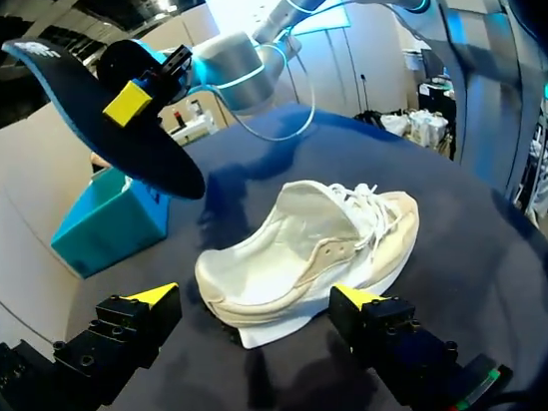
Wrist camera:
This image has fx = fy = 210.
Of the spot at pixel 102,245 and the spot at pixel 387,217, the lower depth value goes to the spot at pixel 387,217.
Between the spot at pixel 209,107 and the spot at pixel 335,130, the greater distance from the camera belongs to the spot at pixel 209,107.
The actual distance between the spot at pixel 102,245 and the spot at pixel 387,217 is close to fifty-three centimetres.
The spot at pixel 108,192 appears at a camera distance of sixty centimetres.
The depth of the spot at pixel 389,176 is thirty-eight centimetres.
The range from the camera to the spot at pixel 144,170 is eleven centimetres.
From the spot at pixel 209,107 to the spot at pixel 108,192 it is one hundred seventy-three centimetres.
